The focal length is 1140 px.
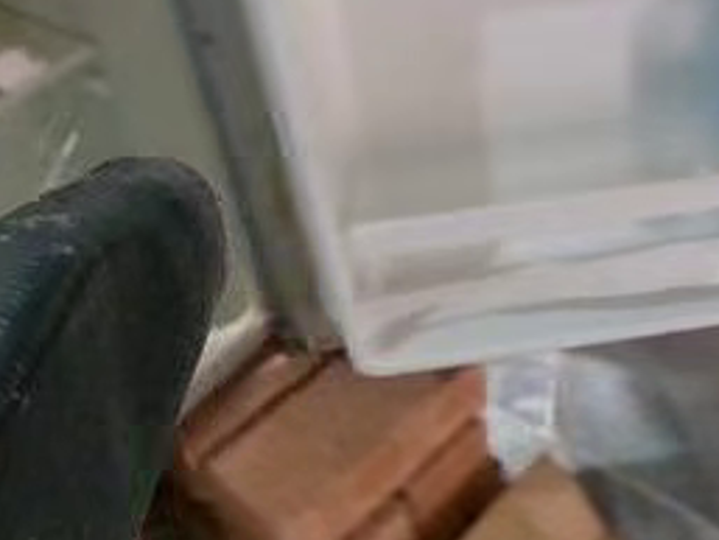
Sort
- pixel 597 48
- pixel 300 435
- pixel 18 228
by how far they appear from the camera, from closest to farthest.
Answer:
1. pixel 18 228
2. pixel 597 48
3. pixel 300 435

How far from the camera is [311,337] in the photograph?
34.97 inches

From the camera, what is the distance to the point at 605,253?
0.734 m

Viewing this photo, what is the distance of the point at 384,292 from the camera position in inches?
29.50

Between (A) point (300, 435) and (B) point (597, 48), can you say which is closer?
(B) point (597, 48)

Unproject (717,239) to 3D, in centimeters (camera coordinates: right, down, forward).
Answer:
(22.5, -1.9, 70.3)

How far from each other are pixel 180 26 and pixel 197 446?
331 mm

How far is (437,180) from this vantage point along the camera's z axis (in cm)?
77.8

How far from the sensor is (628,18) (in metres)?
0.690

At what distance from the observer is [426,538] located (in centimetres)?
94.4

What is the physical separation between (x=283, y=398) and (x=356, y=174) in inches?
9.34

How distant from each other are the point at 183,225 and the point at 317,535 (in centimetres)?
78.9

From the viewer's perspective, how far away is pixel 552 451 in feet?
3.452

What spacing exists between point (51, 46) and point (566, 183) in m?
0.359

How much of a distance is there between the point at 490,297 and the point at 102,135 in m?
0.302

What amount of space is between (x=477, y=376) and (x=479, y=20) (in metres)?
0.325

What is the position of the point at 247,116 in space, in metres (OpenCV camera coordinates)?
(-0.070, -0.098, 0.733)

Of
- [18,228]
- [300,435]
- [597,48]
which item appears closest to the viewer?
[18,228]

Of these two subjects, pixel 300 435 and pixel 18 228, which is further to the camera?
pixel 300 435

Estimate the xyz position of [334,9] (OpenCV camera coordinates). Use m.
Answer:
(-0.015, -0.155, 0.681)

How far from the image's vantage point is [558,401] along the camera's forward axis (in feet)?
3.568

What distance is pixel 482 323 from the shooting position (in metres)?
0.765
